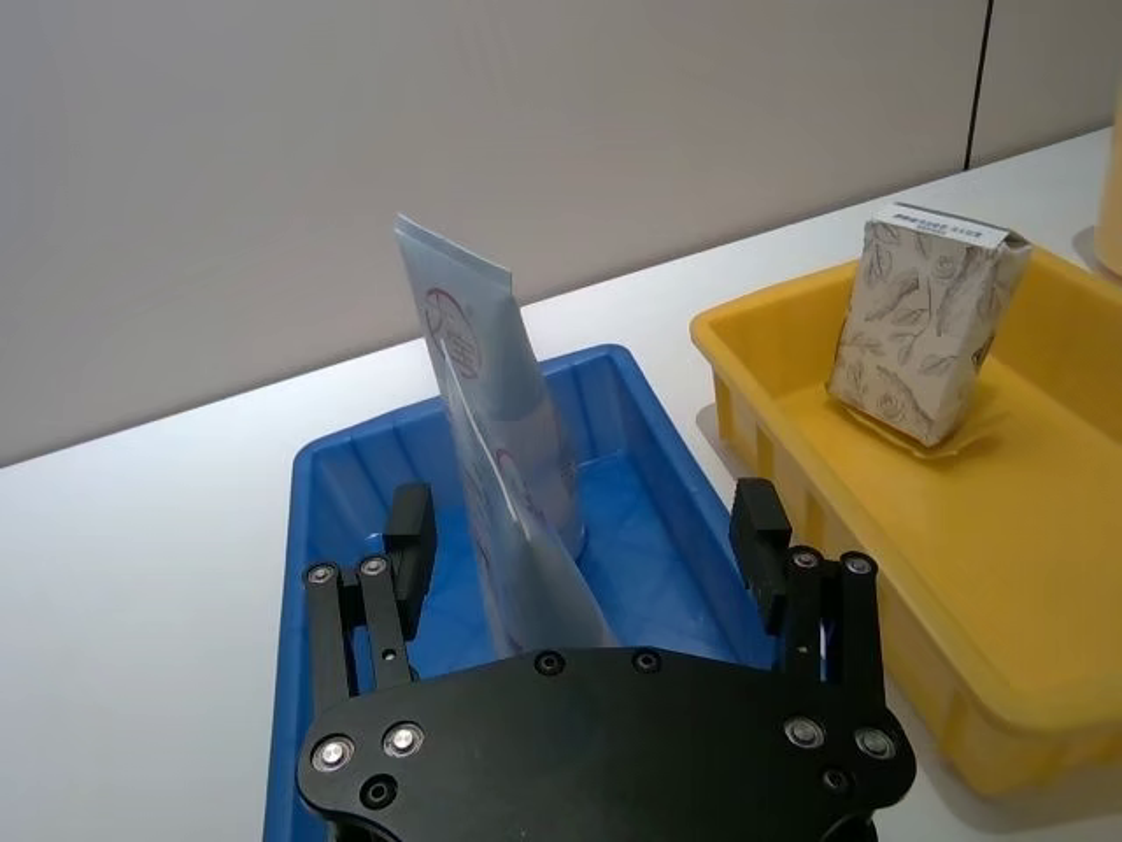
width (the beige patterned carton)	0.07m.
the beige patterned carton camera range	0.30m.
